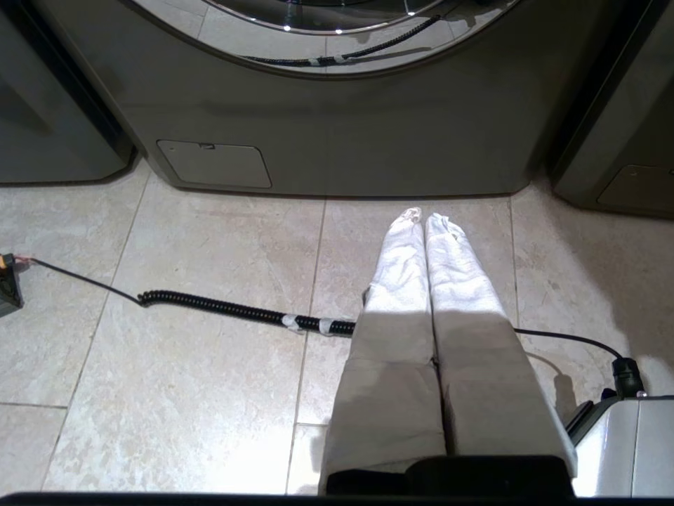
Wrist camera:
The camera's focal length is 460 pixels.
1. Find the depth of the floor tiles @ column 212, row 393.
approximately 71.3 cm
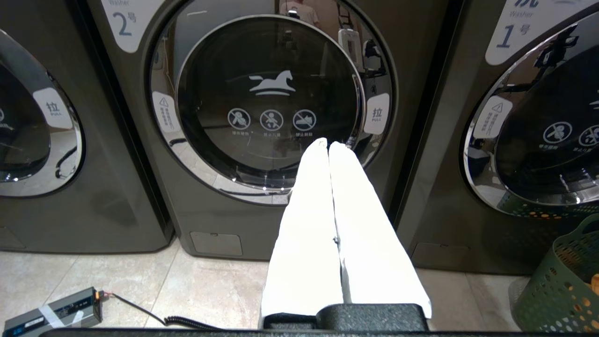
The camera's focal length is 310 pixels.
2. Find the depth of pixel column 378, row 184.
approximately 83.2 cm
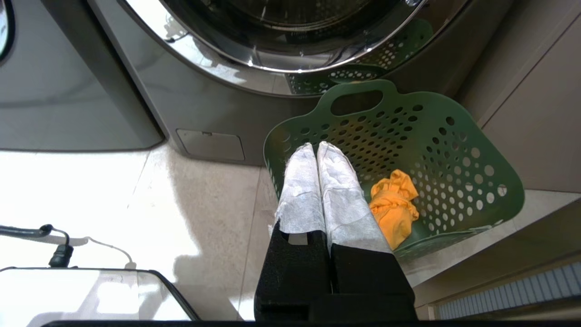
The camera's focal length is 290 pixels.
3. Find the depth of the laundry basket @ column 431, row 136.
approximately 62.6 cm
